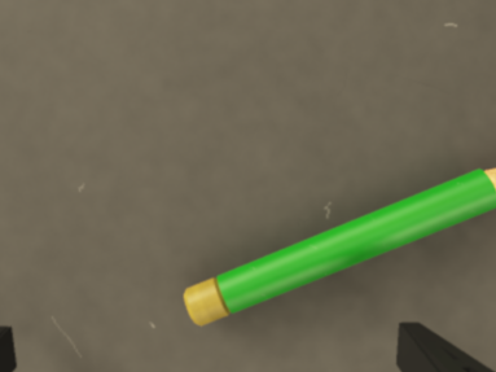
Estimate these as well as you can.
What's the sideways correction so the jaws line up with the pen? 36 millimeters to the right.
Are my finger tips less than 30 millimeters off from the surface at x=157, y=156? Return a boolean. False
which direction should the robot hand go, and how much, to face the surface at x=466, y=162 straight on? 64 millimeters to the right, then 44 millimeters up.
